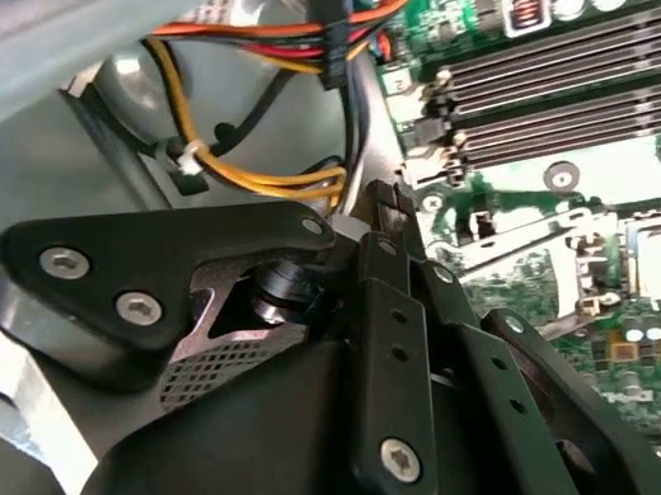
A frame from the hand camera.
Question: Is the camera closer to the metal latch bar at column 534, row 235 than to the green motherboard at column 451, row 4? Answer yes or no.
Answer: No

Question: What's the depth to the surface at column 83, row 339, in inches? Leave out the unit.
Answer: 2.7

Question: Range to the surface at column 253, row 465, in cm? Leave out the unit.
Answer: 6.2

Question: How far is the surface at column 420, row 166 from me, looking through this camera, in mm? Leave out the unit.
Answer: 149

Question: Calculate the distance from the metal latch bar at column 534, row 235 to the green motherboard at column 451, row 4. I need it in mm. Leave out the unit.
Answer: 81

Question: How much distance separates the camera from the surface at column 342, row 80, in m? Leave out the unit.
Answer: 0.126

